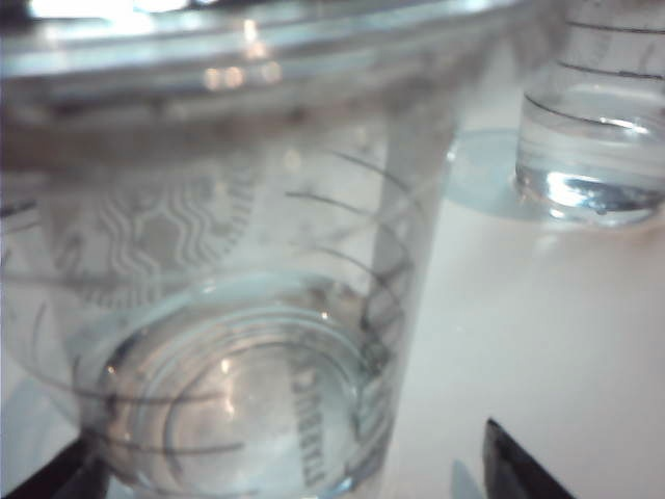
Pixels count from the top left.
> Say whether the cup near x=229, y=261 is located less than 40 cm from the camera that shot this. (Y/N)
Y
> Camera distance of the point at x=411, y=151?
27.1 cm
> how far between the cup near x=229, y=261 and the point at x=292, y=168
7.8 cm
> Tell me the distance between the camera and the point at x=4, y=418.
14.0 cm
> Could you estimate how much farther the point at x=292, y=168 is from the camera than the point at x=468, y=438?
13.2 cm
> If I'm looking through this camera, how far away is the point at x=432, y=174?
24.8 cm
